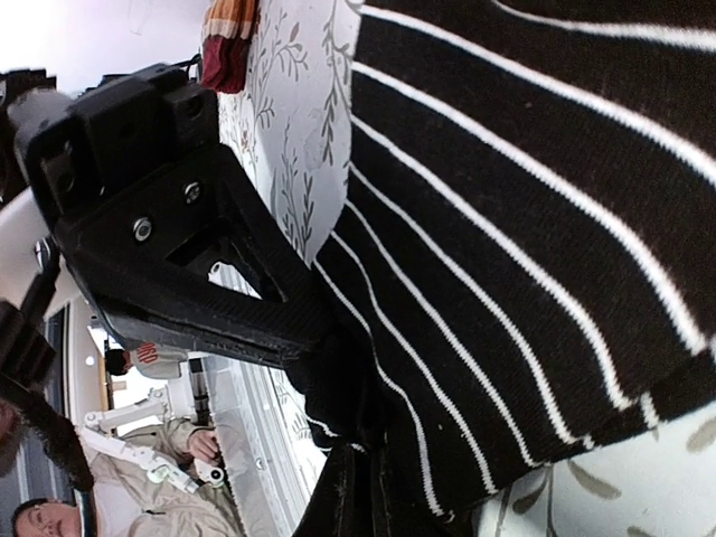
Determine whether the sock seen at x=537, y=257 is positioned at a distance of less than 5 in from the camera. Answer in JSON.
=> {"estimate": true}
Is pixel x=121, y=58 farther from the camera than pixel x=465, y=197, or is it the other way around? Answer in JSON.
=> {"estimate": "pixel x=121, y=58"}
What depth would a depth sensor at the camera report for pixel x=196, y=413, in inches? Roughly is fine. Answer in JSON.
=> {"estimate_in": 34}
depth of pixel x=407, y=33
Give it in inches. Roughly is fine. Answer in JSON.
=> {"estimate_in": 3}
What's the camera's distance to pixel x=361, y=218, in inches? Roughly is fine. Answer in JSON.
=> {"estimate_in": 4}
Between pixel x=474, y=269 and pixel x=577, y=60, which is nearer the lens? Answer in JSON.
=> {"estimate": "pixel x=577, y=60"}
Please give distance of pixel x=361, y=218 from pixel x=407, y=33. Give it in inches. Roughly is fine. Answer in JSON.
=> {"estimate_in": 2}
